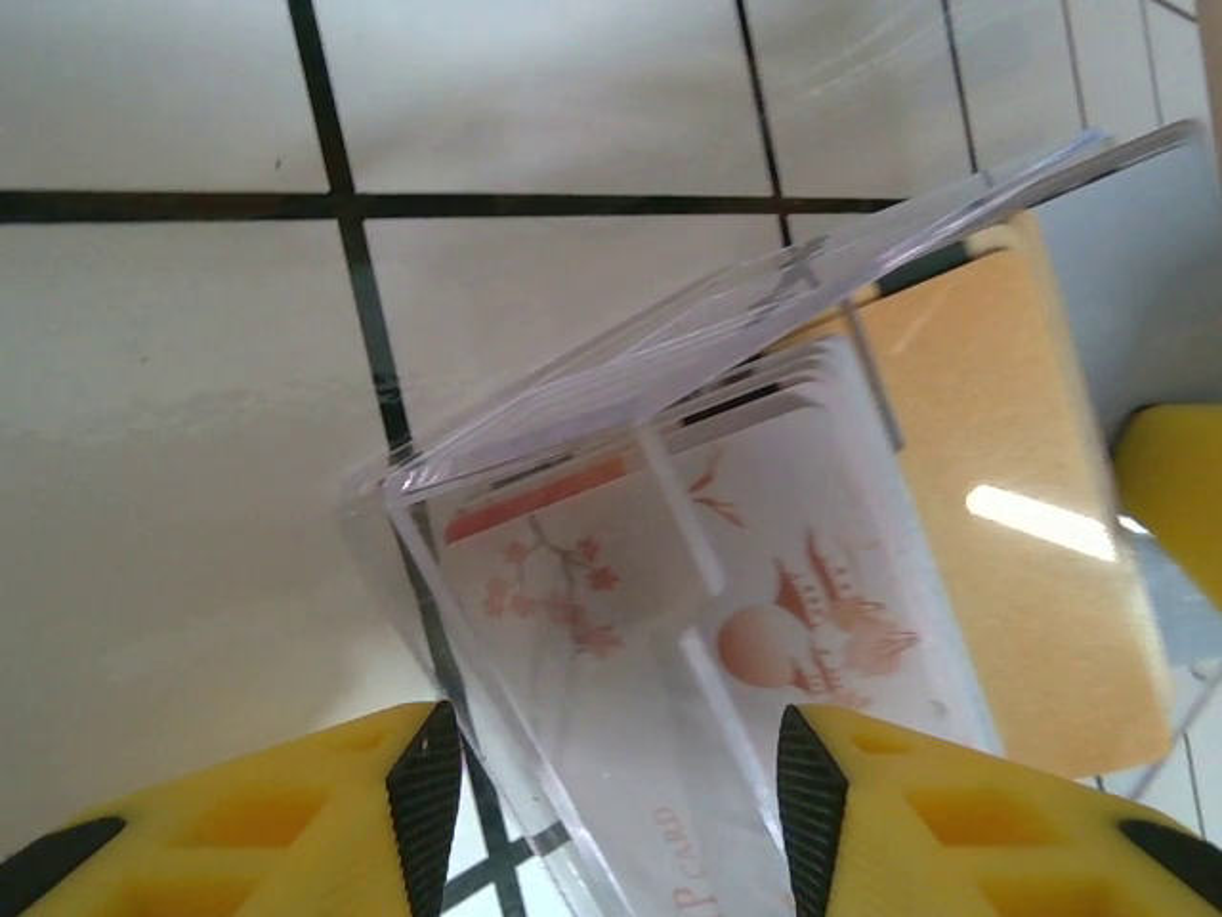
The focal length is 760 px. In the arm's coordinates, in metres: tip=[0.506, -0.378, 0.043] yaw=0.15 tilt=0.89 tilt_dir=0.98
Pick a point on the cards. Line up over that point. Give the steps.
Cards: pixel (802, 593)
Going straight down, the gripper lands at: (553, 721)
Offset right in the image ~ 0.018 m
Offset up in the image ~ 0.018 m
Image right, in the arm's axes = (cos(yaw), sin(yaw)) = (cos(0.15), sin(0.15)) = (0.989, 0.149)
Image up, in the arm's axes = (-sin(yaw), cos(yaw)) = (-0.149, 0.989)
Move = offset right * image right + offset up * image up = 0.018 * (0.989, 0.149) + 0.018 * (-0.149, 0.989) = (0.015, 0.020) m
Goal = tip + move = (0.506, -0.378) + (0.015, 0.020) = (0.521, -0.358) m
Distance to move = sqrt(0.015**2 + 0.020**2) = 0.025 m
Lined up to begin with (within 0.02 m)? 0.025 >= 0.02, so no
